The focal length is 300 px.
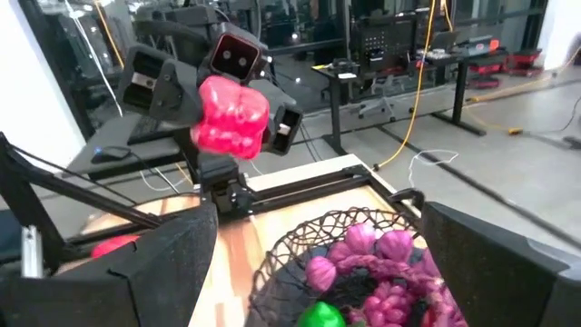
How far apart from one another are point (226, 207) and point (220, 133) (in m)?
0.481

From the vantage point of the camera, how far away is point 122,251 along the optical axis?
68mm

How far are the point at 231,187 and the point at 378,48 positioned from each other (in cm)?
194.4

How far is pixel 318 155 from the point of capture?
2.859 meters

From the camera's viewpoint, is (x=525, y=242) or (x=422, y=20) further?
(x=422, y=20)

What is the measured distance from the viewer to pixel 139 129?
1119 mm

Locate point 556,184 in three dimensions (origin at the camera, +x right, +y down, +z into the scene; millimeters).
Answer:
(1847, 153, 2065)

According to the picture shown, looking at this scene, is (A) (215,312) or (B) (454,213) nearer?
(B) (454,213)

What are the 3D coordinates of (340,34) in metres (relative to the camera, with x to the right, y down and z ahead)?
(0.548, -1.576, 3.605)

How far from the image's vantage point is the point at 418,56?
7.775ft

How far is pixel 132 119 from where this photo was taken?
4.401ft

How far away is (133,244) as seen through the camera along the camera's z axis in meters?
0.071

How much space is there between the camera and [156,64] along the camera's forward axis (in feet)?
0.866

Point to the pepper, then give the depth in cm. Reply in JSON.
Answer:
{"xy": [231, 115], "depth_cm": 23.1}

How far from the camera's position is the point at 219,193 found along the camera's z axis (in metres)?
0.666

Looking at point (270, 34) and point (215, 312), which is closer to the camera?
point (215, 312)

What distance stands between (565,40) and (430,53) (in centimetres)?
302.9

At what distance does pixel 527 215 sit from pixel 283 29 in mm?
2957
